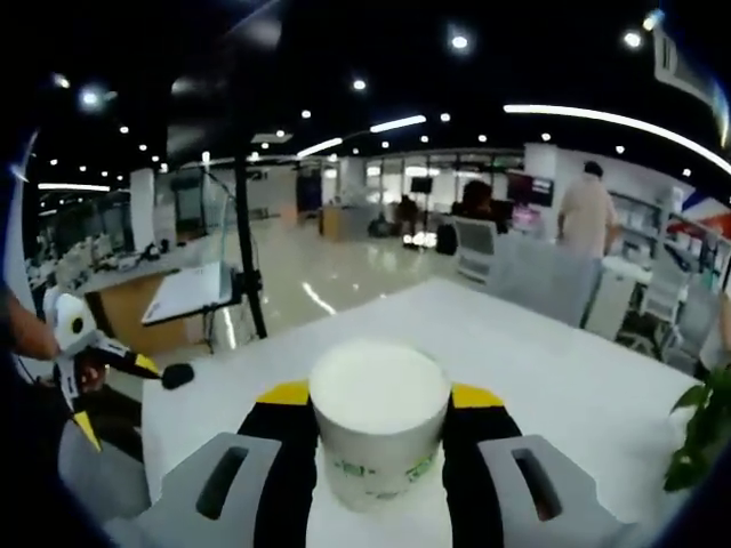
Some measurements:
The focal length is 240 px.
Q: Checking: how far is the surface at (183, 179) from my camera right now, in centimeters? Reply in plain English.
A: The range from the camera to the surface at (183, 179) is 460.5 centimeters.
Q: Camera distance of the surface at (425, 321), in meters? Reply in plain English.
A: The camera sees the surface at (425, 321) at a depth of 0.732 meters.
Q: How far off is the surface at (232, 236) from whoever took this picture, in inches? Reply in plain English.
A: The distance between the lens and the surface at (232, 236) is 194.1 inches.
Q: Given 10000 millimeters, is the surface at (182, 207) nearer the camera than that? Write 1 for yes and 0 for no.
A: 1
